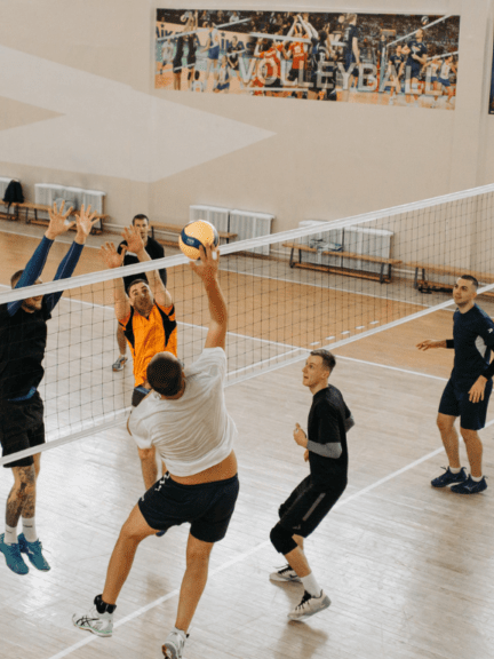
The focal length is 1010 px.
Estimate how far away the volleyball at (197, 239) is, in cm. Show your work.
Edges: (181, 250), (214, 227)
Actual span ≈ 22.2 cm
Span in pixels = √((214 - 181)² + (250 - 227)²) = 40 px
Distance = focal length × actual span / span in pixels = 1010 × 22.2 / 40 = 560.5 cm
